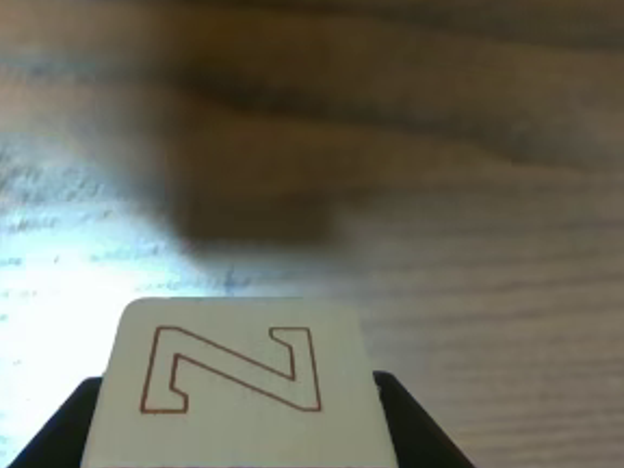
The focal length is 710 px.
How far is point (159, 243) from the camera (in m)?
0.12
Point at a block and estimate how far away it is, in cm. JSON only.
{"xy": [241, 464], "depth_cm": 6.7}
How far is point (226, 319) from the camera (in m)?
0.09
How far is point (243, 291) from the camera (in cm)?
12.8
